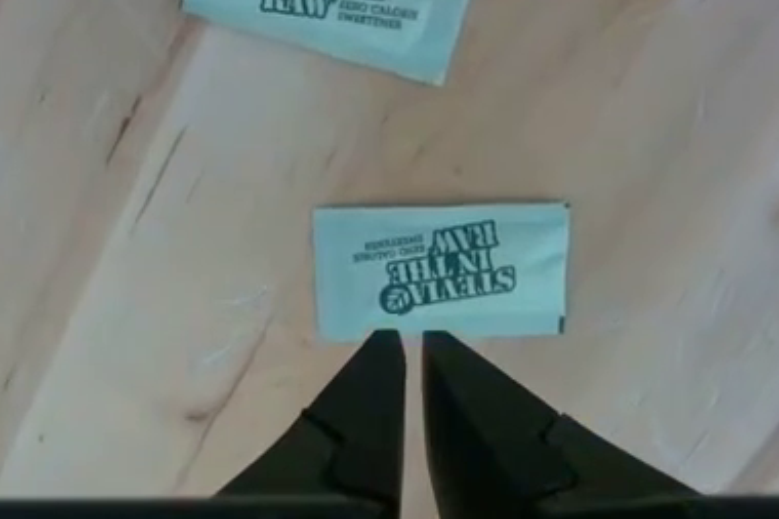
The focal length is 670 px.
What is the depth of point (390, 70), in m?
0.16
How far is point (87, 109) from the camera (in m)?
0.16
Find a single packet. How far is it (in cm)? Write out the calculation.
Position in the image: (441, 271)
Edges: (315, 273), (569, 267)
Span in pixels = √((569 - 315)² + (273 - 267)²) = 254 px
Physical span ≈ 6.4 cm
Distance from the camera = focal length × physical span / span in pixels = 670 × 6.4 / 254 = 16.9 cm
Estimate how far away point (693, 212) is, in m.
0.16
